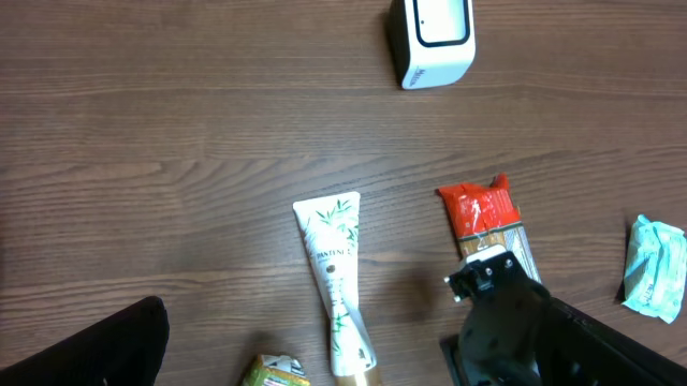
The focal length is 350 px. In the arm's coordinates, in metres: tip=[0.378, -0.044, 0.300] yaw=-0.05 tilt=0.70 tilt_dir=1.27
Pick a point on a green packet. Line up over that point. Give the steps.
Green packet: at (275, 370)
Where the gripper would land: (285, 282)
Error right in the picture ≈ -0.008 m
Error up in the picture ≈ -0.081 m
Picture right, in the arm's axes = (cos(yaw), sin(yaw)) = (cos(-0.05), sin(-0.05)) = (0.999, -0.050)
Picture up, in the arm's axes = (-sin(yaw), cos(yaw)) = (0.050, 0.999)
Move = error right * picture right + error up * picture up = -0.008 * (0.999, -0.050) + (-0.081) * (0.050, 0.999) = (-0.012, -0.081) m
New position = tip + move = (0.378, -0.044) + (-0.012, -0.081) = (0.366, -0.125) m
Distance to move = sqrt((-0.012)^2 + (-0.081)^2) = 0.082 m
Lined up before moving (within 0.02 m)? 0.082 >= 0.02, so no
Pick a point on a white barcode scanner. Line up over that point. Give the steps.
White barcode scanner: at (430, 27)
Where the gripper would land: (285, 282)
Error right in the picture ≈ 0.151 m
Error up in the picture ≈ 0.297 m
Picture right, in the arm's axes = (cos(yaw), sin(yaw)) = (cos(-0.05), sin(-0.05)) = (0.999, -0.050)
Picture up, in the arm's axes = (-sin(yaw), cos(yaw)) = (0.050, 0.999)
Move = error right * picture right + error up * picture up = 0.151 * (0.999, -0.050) + 0.297 * (0.050, 0.999) = (0.166, 0.289) m
New position = tip + move = (0.378, -0.044) + (0.166, 0.289) = (0.544, 0.245) m
Distance to move = sqrt(0.166^2 + 0.289^2) = 0.333 m
Lined up before moving (within 0.02 m)? 0.333 >= 0.02, so no
